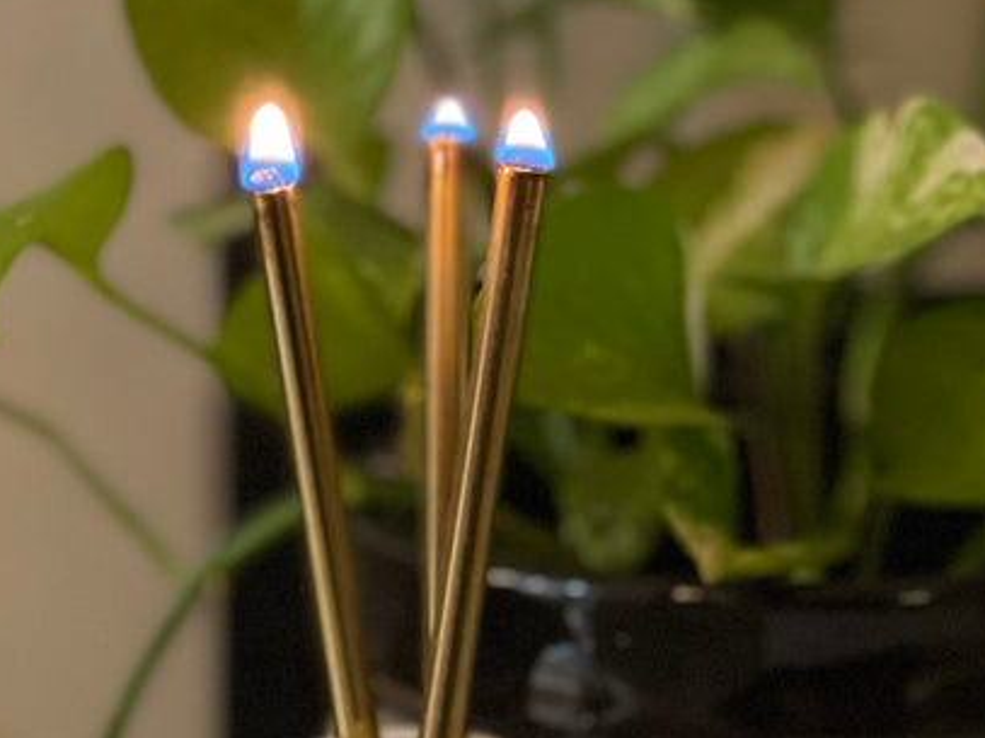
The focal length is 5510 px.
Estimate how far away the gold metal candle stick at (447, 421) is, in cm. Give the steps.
Edge pixels: (432, 105), (432, 651)
True size ~ 8.2 cm
Size in pixels = 651 - 105 = 546 px
Distance = focal length * true size / size in pixels = 5510 * 8.2 / 546 = 82.8 cm
